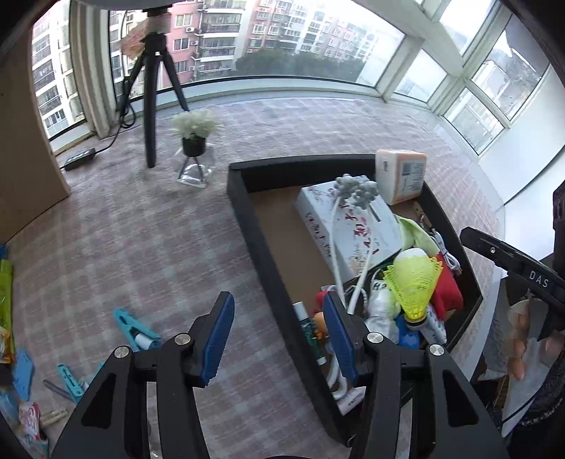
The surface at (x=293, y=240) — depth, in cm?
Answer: Approx. 25.7 cm.
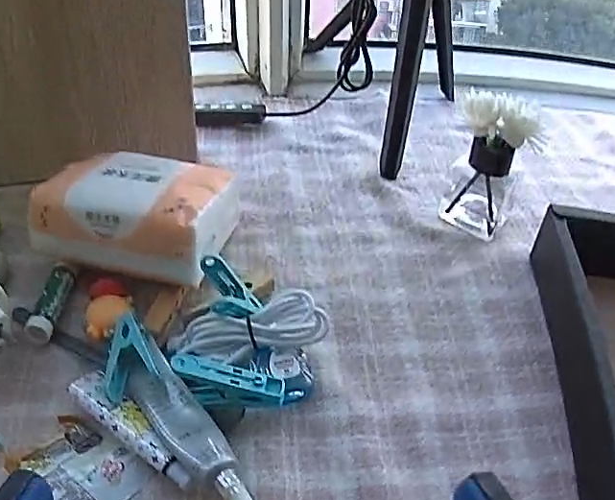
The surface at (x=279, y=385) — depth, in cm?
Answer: Approx. 28.0 cm.
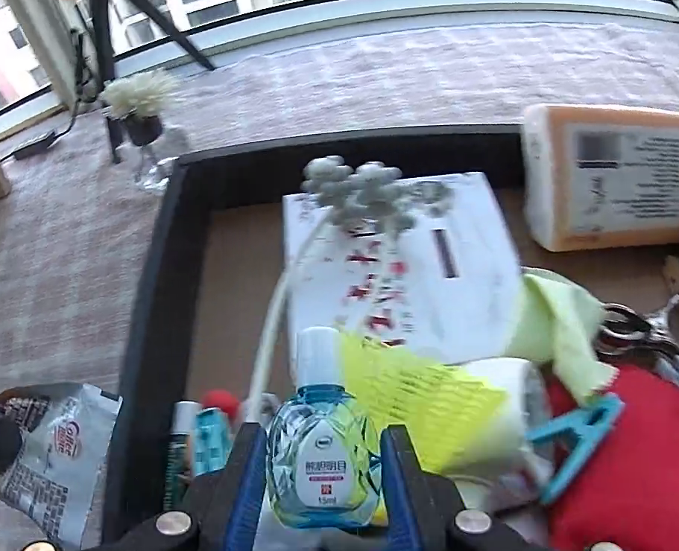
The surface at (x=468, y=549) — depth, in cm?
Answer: Approx. 6.8 cm.
